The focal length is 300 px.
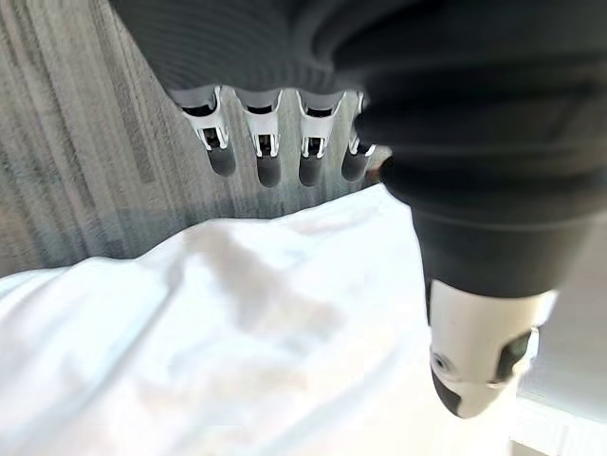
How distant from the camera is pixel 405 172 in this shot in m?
0.063

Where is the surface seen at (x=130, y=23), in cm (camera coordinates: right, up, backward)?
(-3.9, 4.8, -6.4)

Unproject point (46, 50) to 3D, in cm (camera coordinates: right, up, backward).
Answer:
(-46.0, 34.0, -51.4)

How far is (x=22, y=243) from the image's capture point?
20.57 inches

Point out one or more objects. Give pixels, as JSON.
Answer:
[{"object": "duvet", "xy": [238, 343]}]

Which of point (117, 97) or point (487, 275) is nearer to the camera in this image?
point (487, 275)

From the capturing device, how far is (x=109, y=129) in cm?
58.5

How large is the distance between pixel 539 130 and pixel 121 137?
0.720 metres

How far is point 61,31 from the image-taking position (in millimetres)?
522

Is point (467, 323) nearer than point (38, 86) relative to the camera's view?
Yes

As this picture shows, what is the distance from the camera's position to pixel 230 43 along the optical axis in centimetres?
6.3

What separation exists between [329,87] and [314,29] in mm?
18

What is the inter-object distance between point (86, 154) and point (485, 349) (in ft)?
2.325

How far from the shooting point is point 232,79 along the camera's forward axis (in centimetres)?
7.6

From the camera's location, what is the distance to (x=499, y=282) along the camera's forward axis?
0.198 ft

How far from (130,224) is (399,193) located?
0.687m

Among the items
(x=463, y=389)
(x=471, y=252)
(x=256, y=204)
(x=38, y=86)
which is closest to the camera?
(x=471, y=252)

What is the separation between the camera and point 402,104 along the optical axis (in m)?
0.054
